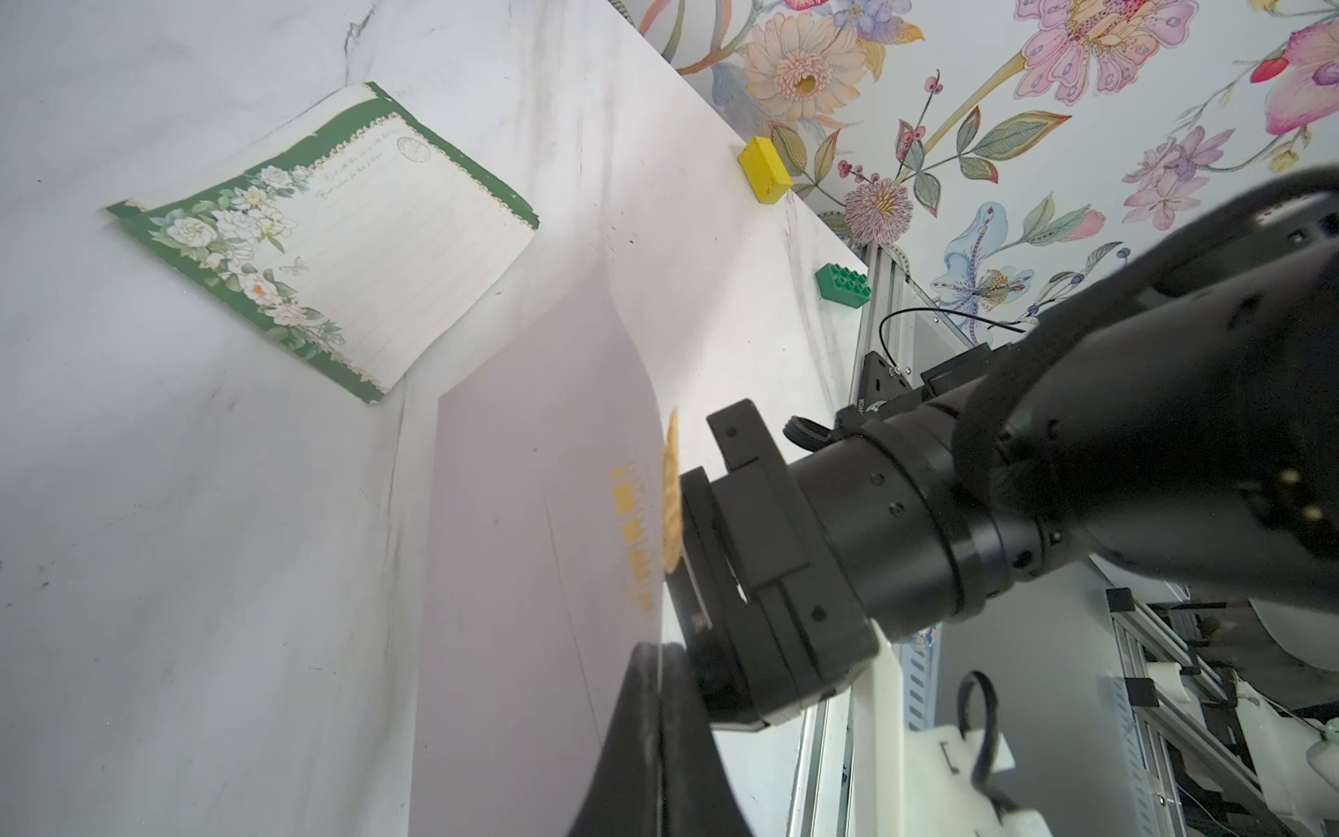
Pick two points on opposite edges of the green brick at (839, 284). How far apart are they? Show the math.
True size ≈ 6.9 cm
Edge pixels: (815, 276), (870, 296)
Size in the image = √((870 − 815)² + (296 − 276)²) = 59 px
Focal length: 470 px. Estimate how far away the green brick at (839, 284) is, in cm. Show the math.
Distance = focal length × true size / size in the image = 470 × 6.9 / 59 = 55.0 cm
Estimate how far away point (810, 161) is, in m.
0.61
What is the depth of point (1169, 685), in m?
0.60
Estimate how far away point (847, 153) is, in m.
0.59
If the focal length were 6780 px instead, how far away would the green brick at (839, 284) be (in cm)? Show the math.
Distance = focal length × true size / size in the image = 6780 × 6.9 / 59 = 792.9 cm
